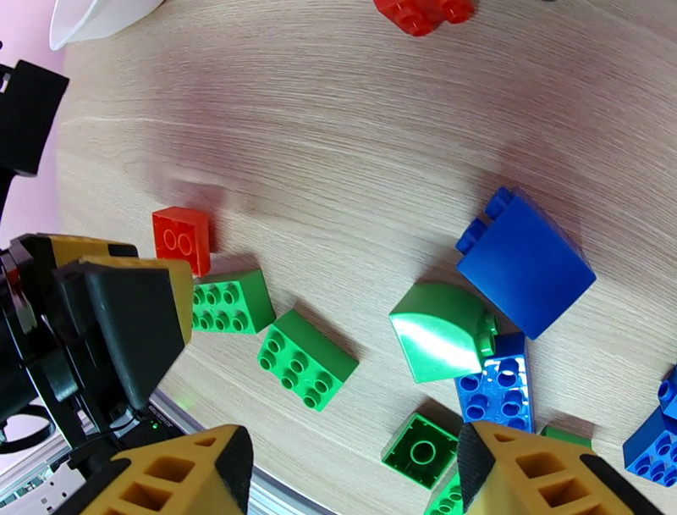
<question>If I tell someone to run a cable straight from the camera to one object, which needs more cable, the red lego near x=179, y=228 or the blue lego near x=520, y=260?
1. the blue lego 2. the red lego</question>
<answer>2</answer>
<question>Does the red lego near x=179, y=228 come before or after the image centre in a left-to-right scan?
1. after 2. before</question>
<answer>2</answer>
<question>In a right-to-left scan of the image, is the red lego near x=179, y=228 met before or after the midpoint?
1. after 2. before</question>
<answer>1</answer>
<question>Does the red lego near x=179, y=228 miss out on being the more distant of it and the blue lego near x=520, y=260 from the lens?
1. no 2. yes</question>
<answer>1</answer>
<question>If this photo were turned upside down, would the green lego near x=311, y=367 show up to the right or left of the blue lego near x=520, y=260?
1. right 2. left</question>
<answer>1</answer>
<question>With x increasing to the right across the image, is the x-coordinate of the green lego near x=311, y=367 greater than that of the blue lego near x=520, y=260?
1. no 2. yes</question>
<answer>1</answer>
